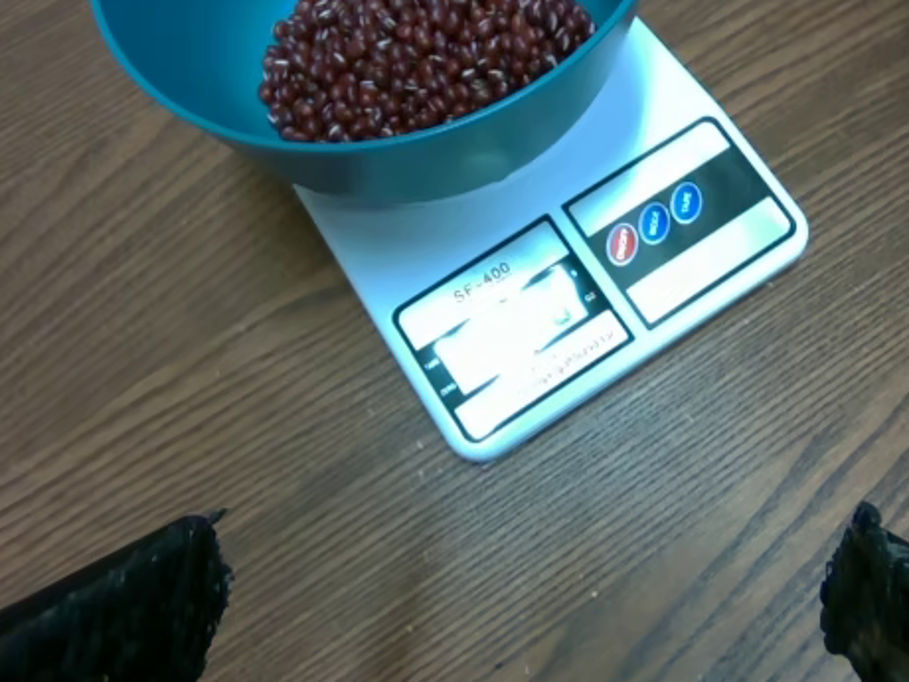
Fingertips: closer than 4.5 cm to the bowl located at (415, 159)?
nope
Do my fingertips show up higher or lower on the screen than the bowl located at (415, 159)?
lower
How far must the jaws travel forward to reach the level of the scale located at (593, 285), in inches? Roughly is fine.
6 in
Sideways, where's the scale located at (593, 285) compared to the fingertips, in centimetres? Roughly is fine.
2 cm right
